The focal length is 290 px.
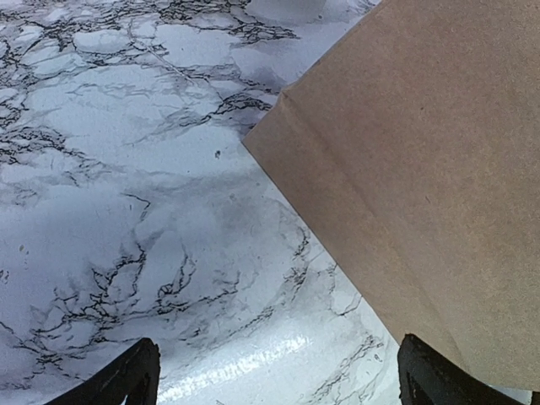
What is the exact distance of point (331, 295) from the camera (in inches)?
7.40

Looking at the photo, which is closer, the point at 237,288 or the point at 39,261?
the point at 39,261

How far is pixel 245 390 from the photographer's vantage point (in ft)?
0.483

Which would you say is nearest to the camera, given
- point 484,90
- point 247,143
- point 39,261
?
point 484,90

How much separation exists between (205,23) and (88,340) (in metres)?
0.224

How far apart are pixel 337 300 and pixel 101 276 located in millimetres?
151

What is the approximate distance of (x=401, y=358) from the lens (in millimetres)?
90

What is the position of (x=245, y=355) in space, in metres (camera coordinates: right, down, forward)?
(-0.017, 0.087, 0.152)

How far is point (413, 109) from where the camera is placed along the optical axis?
0.090 m

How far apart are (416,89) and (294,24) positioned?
193mm

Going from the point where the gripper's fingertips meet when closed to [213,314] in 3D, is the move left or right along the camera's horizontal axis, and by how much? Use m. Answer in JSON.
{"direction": "left", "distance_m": 0.035}

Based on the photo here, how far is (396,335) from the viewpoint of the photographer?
200 mm

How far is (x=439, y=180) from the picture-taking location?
0.322ft

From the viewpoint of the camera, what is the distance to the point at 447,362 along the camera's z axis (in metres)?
0.067

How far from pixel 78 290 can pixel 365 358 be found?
0.201m

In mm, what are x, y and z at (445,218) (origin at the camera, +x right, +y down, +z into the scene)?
(72, 5, 106)

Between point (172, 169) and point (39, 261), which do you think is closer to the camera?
point (39, 261)

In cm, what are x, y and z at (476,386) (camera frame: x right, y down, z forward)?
(5.4, 4.7, 5.3)

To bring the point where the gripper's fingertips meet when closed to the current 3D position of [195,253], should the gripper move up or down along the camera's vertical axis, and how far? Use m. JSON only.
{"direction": "up", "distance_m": 0.028}

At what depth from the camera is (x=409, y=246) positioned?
13.3 centimetres

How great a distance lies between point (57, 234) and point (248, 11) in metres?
0.221

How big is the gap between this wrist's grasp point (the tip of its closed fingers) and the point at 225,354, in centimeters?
6.9

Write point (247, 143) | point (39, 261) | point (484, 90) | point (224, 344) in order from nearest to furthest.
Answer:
1. point (484, 90)
2. point (39, 261)
3. point (224, 344)
4. point (247, 143)

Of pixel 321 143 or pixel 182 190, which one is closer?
pixel 321 143

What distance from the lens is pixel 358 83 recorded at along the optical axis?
0.327 feet

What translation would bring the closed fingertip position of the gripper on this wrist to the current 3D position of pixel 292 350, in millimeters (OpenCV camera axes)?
(10, 38, 74)

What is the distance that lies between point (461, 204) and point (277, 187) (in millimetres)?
114
